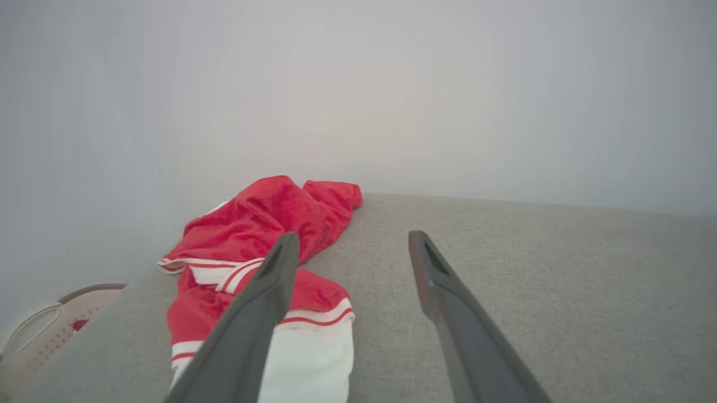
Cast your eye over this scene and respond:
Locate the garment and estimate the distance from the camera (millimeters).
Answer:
(263, 223), 278 millimeters

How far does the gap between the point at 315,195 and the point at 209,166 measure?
434mm

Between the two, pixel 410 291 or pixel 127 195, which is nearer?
pixel 410 291

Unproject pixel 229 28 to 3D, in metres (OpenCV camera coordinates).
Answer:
(-0.244, -0.352, 0.508)

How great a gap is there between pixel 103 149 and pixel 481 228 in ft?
2.89

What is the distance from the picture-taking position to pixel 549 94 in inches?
19.36

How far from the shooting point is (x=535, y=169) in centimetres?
56.3

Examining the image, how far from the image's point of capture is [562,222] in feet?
1.19

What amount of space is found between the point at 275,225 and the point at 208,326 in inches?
4.05

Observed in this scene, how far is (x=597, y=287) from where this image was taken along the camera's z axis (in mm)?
256

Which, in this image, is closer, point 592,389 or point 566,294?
point 592,389

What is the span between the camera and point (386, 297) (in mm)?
258

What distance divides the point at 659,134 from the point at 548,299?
1.741 feet

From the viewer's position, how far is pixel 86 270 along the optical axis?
643 mm

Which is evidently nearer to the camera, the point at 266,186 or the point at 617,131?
the point at 266,186

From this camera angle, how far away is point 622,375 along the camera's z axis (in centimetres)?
18.8

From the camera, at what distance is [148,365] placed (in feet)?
0.71

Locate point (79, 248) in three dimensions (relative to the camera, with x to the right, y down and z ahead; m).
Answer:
(-0.664, 0.084, 0.623)
